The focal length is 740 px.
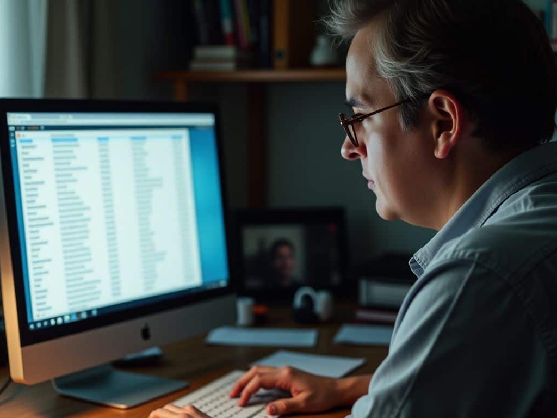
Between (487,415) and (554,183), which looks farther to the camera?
(554,183)

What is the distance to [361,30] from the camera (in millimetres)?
1069

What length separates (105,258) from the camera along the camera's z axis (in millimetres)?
1290

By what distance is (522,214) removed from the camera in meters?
0.86

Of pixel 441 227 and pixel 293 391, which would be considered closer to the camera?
pixel 441 227

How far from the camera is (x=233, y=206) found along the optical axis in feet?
7.85

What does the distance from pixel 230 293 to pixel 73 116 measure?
1.63 feet

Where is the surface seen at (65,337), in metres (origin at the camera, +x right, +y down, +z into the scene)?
(-0.34, 0.21, 1.20)

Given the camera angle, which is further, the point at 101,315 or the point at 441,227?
the point at 101,315

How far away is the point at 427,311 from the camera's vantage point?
78cm

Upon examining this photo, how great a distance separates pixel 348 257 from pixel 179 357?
0.75 metres

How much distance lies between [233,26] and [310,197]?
57cm

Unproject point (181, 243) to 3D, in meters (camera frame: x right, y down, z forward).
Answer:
(-0.19, 0.07, 1.44)

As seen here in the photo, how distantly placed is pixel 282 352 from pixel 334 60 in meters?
0.84

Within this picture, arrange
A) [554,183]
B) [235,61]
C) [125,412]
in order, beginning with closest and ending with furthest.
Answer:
[554,183], [125,412], [235,61]

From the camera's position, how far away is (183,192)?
1451mm

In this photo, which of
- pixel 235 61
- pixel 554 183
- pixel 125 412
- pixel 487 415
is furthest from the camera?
pixel 235 61

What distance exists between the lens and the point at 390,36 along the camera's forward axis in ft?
3.28

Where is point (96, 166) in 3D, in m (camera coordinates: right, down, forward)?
(-0.31, -0.07, 1.28)

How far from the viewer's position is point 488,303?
0.75 m

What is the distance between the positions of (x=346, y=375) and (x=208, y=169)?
491mm

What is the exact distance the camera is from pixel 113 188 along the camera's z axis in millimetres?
1315

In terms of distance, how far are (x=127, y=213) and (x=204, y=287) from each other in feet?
0.78
